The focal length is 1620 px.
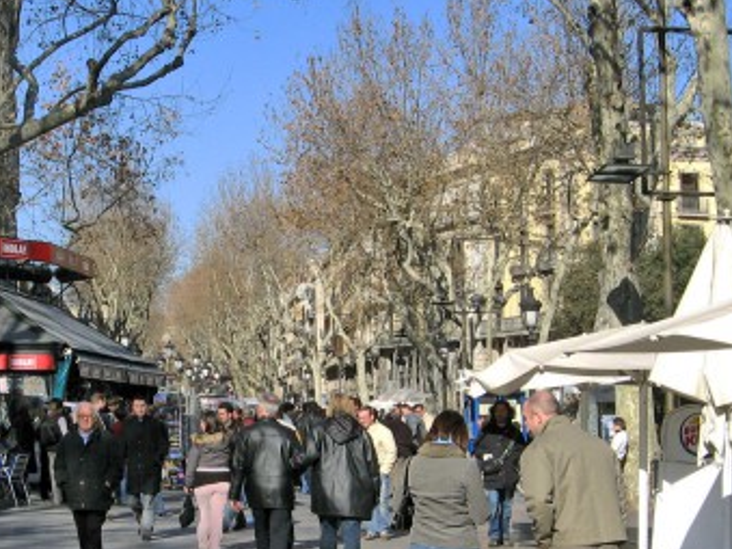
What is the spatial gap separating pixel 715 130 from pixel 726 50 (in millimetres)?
856

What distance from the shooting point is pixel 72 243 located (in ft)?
169

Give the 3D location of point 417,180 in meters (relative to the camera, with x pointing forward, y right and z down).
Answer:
(37.01, 1.16, -2.14)

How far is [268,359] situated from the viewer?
246 ft

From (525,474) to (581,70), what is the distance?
960 inches

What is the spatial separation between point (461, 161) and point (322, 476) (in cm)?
2429

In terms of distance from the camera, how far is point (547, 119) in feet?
117

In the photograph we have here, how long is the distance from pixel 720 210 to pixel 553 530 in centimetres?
867

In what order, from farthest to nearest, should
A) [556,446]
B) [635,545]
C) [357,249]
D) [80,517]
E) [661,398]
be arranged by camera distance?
1. [357,249]
2. [661,398]
3. [635,545]
4. [80,517]
5. [556,446]

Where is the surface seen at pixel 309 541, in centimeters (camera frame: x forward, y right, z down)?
(2001, -70, 327)

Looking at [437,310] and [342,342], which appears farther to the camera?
[342,342]

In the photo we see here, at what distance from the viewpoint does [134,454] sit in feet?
61.9

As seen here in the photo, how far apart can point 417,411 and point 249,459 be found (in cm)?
1511

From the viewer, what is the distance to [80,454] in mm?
13516

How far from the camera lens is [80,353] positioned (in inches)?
1024

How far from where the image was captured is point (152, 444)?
19.1 metres

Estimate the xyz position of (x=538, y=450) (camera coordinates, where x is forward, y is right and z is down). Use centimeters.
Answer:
(871, 91, 93)

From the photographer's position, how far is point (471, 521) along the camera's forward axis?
8721 millimetres

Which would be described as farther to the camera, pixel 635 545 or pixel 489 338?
pixel 489 338

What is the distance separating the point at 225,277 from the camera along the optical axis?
244 ft

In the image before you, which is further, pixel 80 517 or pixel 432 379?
pixel 432 379

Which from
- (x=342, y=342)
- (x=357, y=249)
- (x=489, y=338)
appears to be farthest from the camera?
(x=489, y=338)

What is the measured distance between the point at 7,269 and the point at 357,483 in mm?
18174
